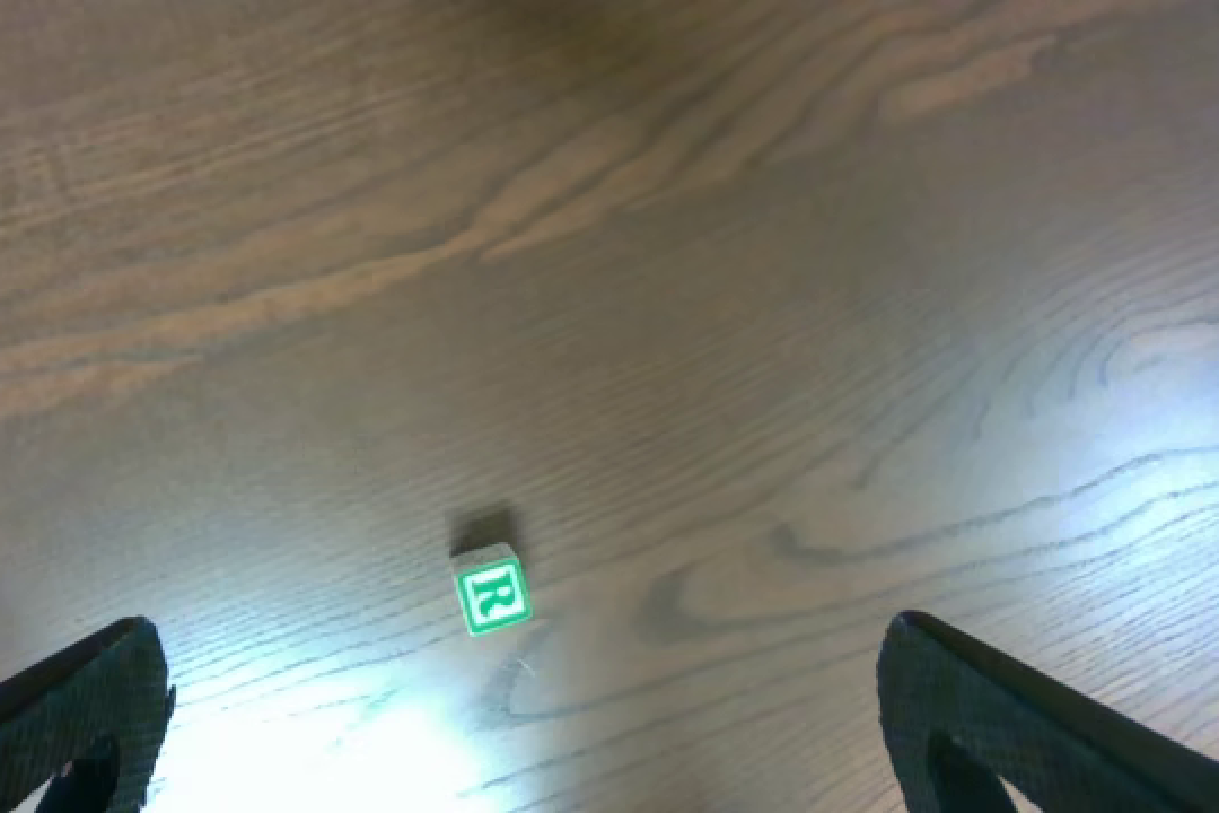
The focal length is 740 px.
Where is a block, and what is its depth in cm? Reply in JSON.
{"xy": [495, 597], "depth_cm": 33.2}
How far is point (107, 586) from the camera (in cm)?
33.4
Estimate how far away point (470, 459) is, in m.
0.359
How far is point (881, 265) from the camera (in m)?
0.391
